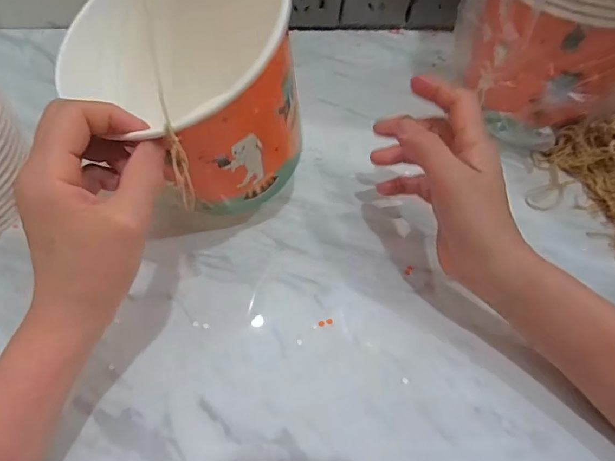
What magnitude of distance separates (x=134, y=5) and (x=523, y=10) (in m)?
0.319

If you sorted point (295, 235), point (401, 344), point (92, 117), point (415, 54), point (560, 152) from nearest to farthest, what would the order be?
point (92, 117)
point (401, 344)
point (295, 235)
point (560, 152)
point (415, 54)

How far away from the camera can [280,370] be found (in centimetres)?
31.4

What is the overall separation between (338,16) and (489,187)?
37.9 centimetres

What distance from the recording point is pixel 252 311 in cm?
34.0

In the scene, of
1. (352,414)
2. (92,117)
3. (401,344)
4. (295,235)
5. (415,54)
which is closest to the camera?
(92,117)

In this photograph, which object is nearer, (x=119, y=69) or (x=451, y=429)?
(x=451, y=429)

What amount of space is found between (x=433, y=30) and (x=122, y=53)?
43.3cm

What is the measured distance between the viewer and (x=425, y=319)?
356mm

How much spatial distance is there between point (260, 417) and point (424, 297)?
172mm

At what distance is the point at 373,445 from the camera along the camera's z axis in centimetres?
29.2

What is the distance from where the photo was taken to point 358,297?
35.9 centimetres

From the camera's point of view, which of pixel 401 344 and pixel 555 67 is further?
pixel 555 67

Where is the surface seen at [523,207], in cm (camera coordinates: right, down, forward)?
(20.3, -1.9, 44.7)

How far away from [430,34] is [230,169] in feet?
1.416

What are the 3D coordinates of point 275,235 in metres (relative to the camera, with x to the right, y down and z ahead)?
(-0.032, 0.007, 0.391)

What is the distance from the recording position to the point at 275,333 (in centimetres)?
33.1

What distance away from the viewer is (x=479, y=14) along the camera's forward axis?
1.462 ft

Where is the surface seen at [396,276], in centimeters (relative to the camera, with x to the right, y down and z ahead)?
(7.3, 4.1, 37.6)

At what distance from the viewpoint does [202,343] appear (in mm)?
317

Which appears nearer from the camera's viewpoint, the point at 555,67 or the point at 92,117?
the point at 92,117

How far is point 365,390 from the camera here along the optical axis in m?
0.315

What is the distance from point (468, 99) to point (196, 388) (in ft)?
0.923
